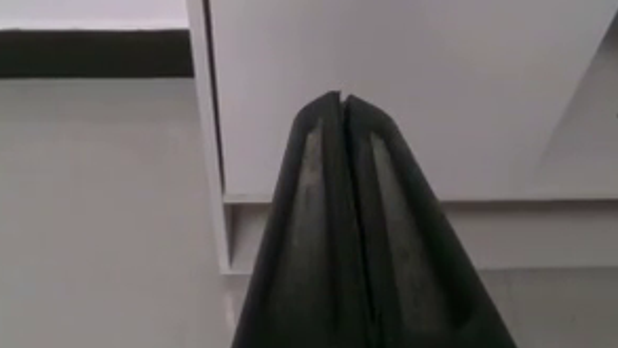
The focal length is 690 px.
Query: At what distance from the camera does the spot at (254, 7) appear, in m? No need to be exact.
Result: 0.38 m
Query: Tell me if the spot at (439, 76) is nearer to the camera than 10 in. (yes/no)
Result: no
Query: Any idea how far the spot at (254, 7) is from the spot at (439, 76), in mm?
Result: 131 mm
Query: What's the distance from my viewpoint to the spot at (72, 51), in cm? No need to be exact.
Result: 74 cm
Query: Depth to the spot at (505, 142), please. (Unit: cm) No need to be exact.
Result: 50 cm
